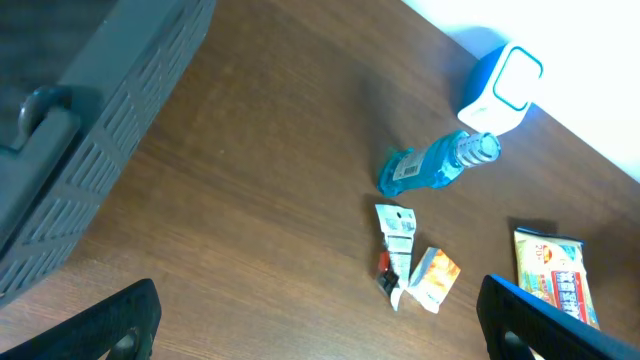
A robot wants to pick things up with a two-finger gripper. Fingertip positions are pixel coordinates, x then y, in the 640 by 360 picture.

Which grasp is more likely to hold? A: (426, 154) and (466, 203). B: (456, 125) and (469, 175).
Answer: B

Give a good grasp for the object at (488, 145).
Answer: [[439, 129], [485, 180]]

